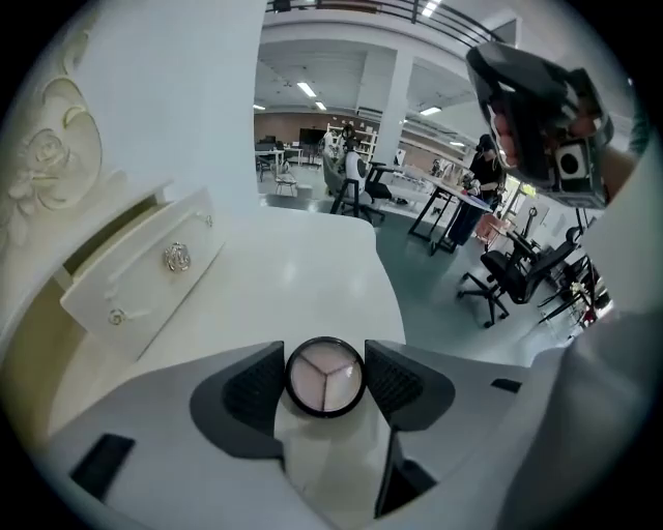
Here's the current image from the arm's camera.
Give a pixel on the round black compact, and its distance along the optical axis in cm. (324, 378), 8 centimeters
